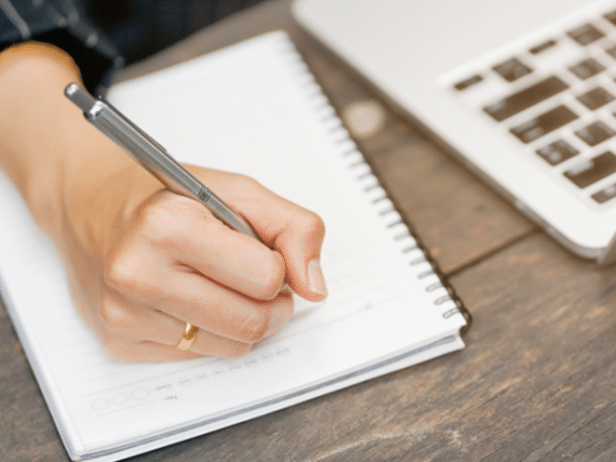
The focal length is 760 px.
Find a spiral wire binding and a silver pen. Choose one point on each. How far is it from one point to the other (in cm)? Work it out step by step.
Spiral wire binding: at (379, 192), depth: about 37.7 cm
Silver pen: at (153, 157), depth: about 27.2 cm
Gap in the image plane: about 8.5 cm
Depth gap = 37.7 - 27.2 = 10.5 cm
Distance = sqrt(gap in the image plane^2 + depth gap^2) = sqrt(8.5^2 + 10.5^2) = 13.5 cm
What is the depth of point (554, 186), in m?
0.37
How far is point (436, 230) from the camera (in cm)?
38.2
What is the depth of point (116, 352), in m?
0.32
